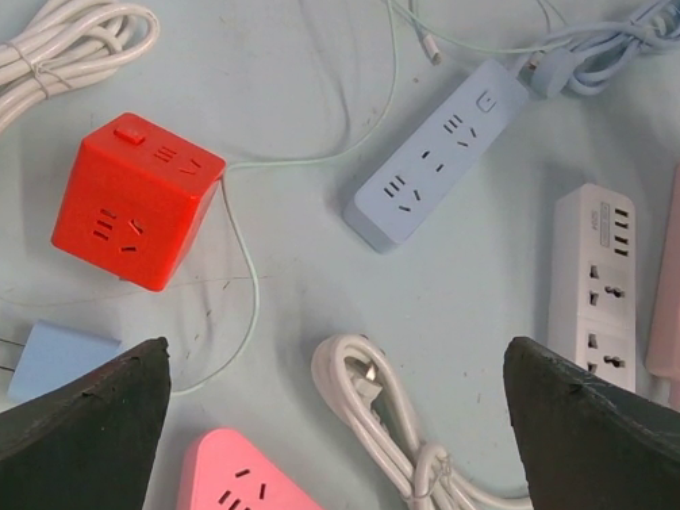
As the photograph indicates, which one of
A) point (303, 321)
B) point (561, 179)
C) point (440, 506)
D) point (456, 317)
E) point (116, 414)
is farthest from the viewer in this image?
point (561, 179)

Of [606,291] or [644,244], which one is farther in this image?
[644,244]

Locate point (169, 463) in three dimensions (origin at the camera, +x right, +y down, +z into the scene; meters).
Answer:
(-0.090, 0.110, 0.303)

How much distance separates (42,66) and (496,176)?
12.04 inches

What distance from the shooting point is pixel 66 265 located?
1.048 ft

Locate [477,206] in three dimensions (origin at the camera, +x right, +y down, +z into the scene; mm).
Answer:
(100, -35, 422)

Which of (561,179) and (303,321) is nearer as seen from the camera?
(303,321)

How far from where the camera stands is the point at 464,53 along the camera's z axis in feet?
1.518

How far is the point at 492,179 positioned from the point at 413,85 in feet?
0.299

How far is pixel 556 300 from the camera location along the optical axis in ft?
1.324

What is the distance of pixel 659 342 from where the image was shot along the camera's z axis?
42.1 cm

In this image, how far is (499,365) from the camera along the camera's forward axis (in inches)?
15.22

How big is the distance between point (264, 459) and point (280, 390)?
4.9 centimetres

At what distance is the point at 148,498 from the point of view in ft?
0.968

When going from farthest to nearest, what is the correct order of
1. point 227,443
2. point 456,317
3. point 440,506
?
point 456,317 > point 440,506 > point 227,443

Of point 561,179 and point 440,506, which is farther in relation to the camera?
point 561,179

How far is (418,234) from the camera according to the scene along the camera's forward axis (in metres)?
0.398

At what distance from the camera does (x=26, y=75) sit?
321 mm

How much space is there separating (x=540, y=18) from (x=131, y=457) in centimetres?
50.4

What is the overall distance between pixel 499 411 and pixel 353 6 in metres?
0.311

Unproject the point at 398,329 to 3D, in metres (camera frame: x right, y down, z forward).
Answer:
(0.037, 0.048, 0.371)

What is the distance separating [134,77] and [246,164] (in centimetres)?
8.8

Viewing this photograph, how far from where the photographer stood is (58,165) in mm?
335
